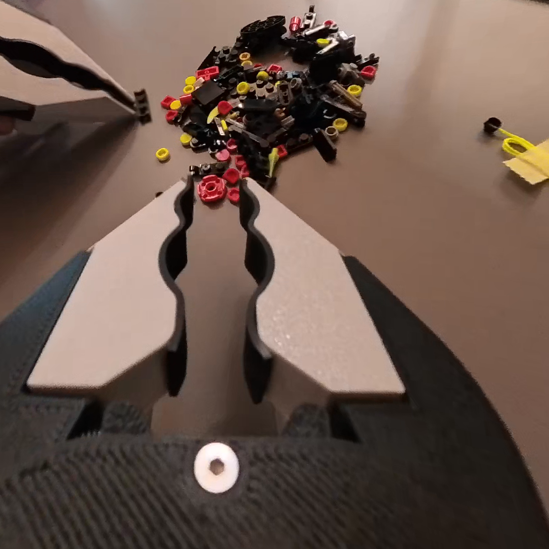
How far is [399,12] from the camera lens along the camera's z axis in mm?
235

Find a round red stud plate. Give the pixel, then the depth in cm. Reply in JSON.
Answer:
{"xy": [211, 189], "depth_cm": 19.5}

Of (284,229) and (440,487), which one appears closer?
(440,487)

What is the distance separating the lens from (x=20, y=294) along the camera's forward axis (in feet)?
0.598

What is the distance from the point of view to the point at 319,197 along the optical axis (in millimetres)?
191

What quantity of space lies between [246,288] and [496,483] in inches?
4.89

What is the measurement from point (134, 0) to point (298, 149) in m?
0.227

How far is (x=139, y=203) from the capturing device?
0.197m

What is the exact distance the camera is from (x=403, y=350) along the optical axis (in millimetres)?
78

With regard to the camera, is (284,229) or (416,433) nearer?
(416,433)

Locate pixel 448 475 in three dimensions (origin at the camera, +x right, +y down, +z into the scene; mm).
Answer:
(24, 27, 63)

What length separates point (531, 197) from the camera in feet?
0.600

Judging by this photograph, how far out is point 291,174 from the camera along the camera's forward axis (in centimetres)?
19.7

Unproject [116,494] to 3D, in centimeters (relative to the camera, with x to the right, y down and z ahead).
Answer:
(-2.1, 2.8, 5.0)

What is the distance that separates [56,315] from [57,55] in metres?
0.189

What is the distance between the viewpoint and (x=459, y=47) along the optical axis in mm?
220

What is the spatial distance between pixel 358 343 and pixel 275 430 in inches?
3.62
